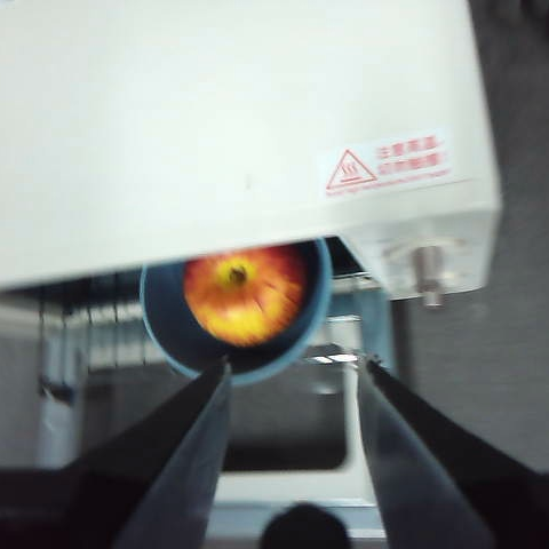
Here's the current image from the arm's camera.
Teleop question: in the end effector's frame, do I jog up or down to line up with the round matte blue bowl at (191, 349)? down
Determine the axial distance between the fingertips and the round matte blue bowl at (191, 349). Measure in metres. 0.155 m
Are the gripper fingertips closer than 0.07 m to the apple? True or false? false
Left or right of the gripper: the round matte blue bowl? left
